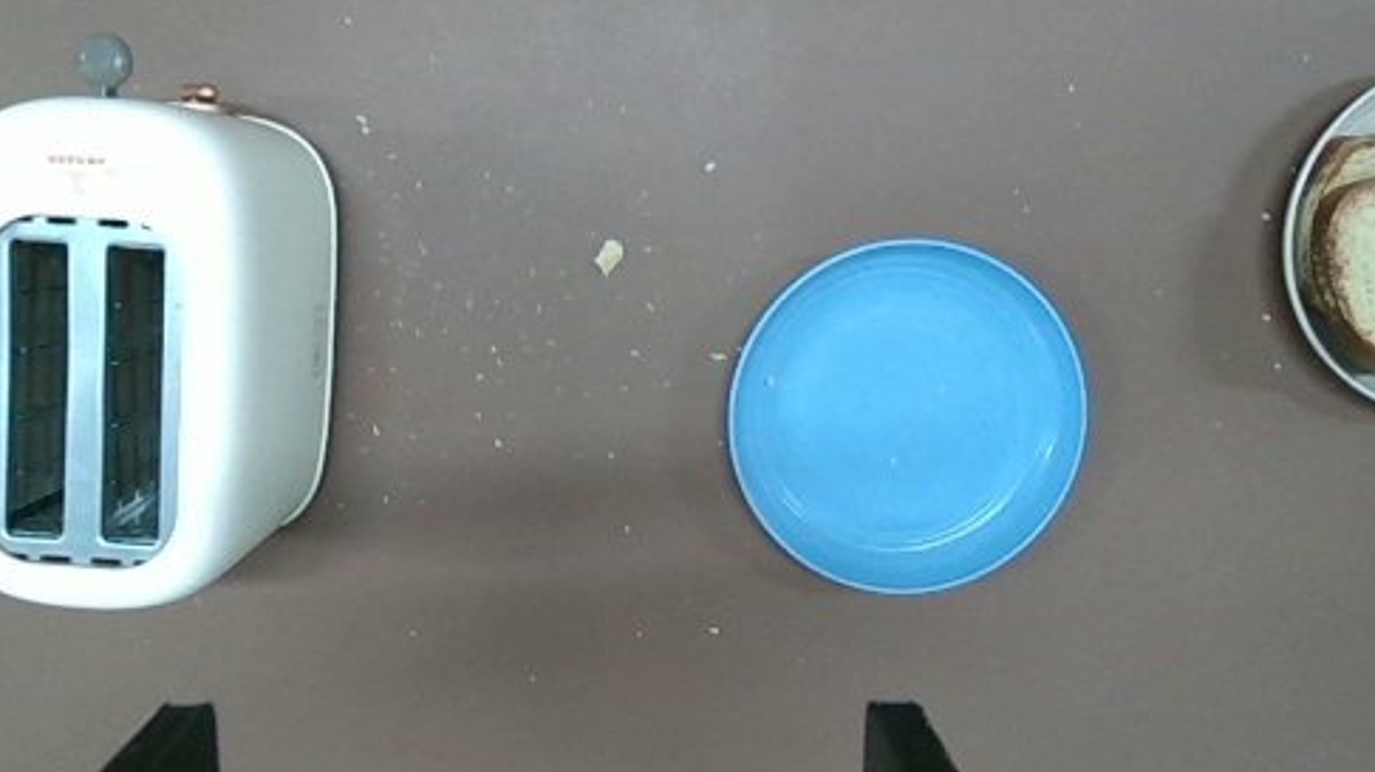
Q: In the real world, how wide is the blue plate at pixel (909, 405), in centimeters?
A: Approximately 19.7 centimeters
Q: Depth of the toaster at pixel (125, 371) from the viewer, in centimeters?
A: Approximately 48.6 centimeters
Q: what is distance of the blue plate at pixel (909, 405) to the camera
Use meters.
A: Approximately 0.622 meters
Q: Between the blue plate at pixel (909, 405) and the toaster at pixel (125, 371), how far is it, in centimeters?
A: Approximately 40.9 centimeters
